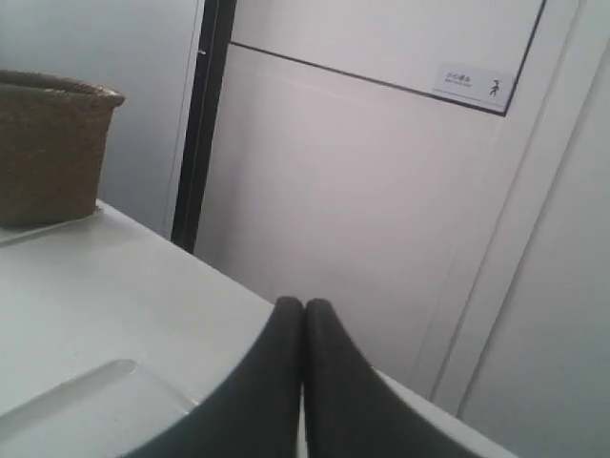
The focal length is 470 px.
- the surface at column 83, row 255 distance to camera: 80 cm
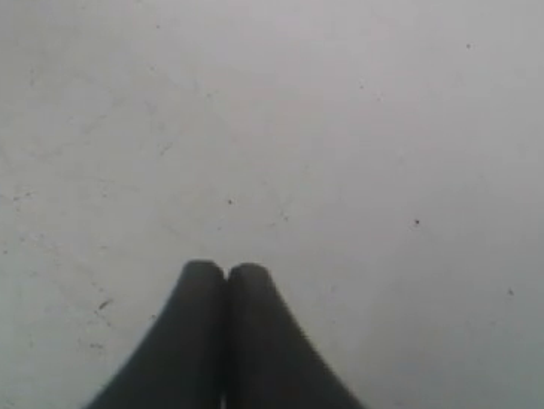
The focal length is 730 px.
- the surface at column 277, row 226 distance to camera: 22 cm
